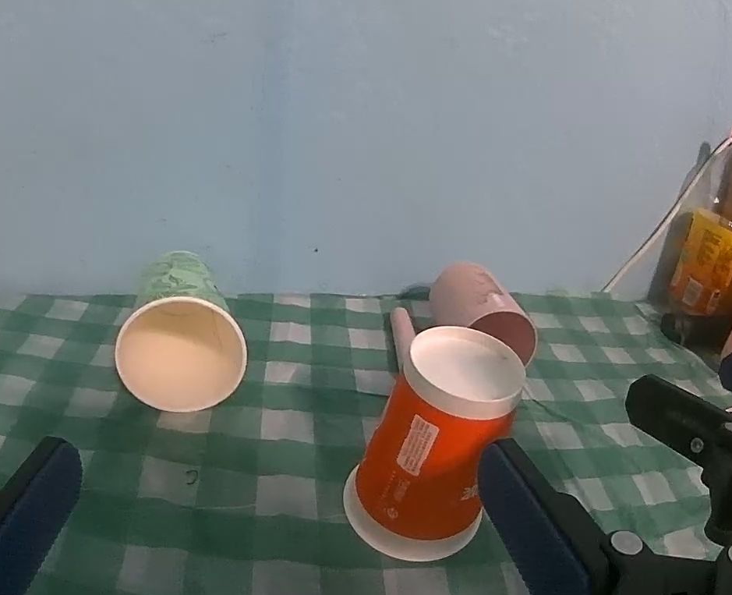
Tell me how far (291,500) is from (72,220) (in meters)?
0.319

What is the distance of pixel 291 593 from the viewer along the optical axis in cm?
20.6

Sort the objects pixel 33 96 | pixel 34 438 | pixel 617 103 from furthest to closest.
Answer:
pixel 617 103
pixel 33 96
pixel 34 438

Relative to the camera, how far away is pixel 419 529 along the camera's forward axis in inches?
9.06

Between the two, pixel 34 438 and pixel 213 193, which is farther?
pixel 213 193

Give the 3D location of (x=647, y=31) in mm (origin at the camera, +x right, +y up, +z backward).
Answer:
(333, 289, -409)

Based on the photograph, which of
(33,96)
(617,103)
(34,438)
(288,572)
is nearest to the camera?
(288,572)

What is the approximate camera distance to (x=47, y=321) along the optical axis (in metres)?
0.357

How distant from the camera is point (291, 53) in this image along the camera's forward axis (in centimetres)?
35.9

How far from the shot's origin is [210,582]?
0.201 metres

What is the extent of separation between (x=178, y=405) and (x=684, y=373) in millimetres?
510

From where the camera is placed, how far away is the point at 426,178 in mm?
445

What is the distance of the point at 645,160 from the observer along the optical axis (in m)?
0.491

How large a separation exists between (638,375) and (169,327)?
1.468ft

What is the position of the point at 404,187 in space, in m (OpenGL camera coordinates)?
(0.038, 0.103, -0.444)

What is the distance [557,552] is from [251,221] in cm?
39.4

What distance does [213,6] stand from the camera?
1.059 ft

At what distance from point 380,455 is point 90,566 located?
0.537 feet

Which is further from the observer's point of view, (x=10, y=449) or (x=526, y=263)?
(x=526, y=263)

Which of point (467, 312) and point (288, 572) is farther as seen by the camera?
point (467, 312)

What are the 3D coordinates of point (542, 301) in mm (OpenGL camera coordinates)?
(209, -4, -536)

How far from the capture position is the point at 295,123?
15.36 inches

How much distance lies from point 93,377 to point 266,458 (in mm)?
149
